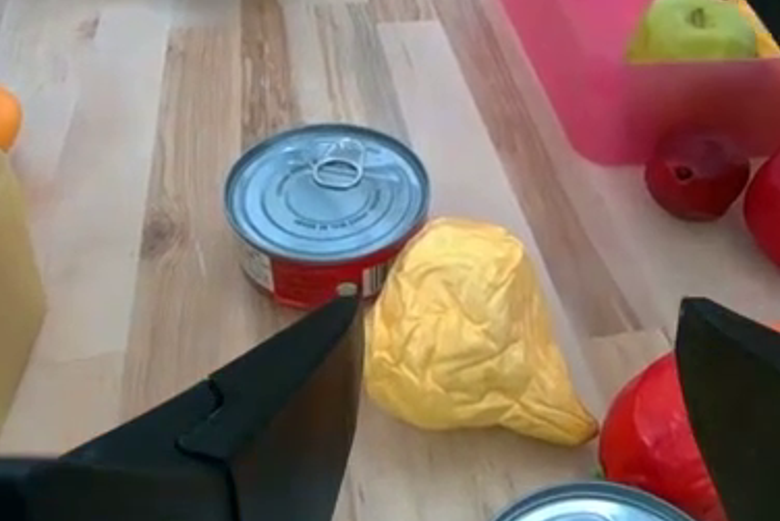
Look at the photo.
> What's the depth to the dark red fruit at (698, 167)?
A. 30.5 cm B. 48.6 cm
A. 30.5 cm
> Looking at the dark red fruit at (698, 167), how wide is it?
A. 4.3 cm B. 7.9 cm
A. 4.3 cm
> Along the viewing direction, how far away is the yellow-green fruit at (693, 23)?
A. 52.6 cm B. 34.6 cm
B. 34.6 cm
